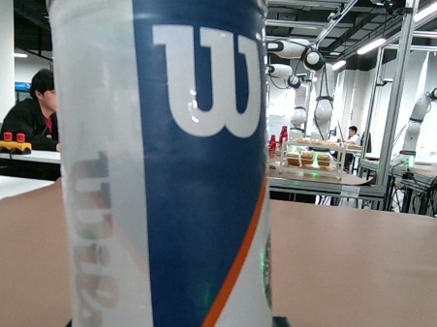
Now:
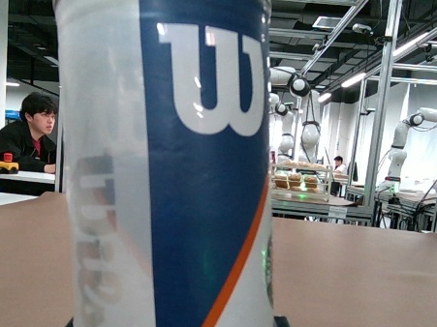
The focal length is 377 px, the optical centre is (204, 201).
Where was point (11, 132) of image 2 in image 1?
[22, 110]
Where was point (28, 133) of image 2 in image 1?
[39, 112]
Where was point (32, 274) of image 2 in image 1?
[52, 276]
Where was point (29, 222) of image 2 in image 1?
[45, 213]
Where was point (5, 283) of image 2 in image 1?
[27, 288]
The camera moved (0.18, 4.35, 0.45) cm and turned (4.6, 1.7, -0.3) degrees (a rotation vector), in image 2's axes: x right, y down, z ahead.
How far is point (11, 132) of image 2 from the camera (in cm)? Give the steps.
Match in image 1: (22, 110)
Lens distortion: small
Without the rotation = (22, 110) rotated by (-4.6, -1.7, 0.3) degrees = (11, 139)
Disparity in y = 139 − 132 = 7 px, too small to triangulate
Depth ≈ 233.8 cm
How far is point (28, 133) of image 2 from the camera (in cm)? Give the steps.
Match in image 1: (39, 112)
Lens distortion: small
Without the rotation = (39, 112) rotated by (-4.6, -1.7, 0.3) degrees = (29, 142)
Disparity in y = 142 − 133 = 9 px, too small to triangulate
Depth ≈ 243.4 cm
